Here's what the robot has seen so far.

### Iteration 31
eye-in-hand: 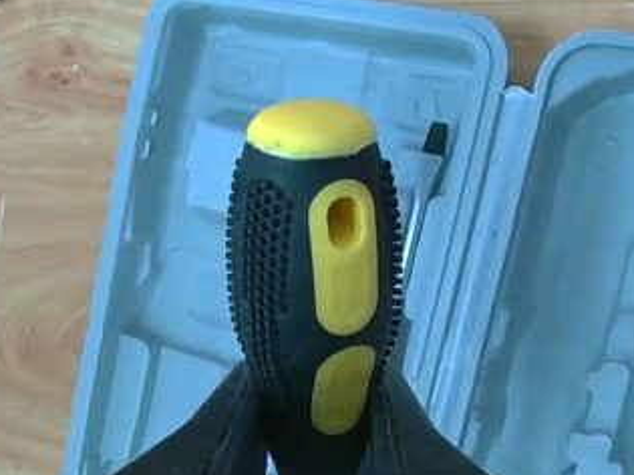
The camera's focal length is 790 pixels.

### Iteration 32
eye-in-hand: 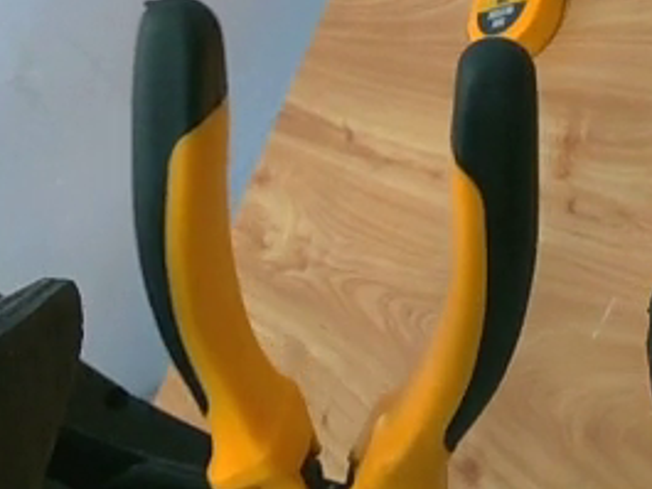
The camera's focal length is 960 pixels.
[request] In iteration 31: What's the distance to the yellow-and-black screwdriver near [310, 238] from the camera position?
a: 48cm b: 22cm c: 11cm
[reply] c
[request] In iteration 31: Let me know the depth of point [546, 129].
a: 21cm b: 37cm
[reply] a
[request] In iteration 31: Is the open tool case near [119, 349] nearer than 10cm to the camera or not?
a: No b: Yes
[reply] a
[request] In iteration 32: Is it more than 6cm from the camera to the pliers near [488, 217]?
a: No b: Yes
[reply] b
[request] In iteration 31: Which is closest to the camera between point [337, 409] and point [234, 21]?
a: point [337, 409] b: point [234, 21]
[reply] a
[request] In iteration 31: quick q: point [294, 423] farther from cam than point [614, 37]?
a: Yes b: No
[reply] b
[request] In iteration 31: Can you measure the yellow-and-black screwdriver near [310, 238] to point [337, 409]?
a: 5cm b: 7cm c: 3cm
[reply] c
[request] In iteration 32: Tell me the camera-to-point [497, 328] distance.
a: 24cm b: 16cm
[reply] b
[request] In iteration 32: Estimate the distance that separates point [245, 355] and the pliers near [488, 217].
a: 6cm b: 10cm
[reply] a
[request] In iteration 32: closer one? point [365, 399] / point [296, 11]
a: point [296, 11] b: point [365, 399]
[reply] b
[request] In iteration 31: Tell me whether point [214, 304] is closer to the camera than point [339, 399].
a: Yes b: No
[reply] b
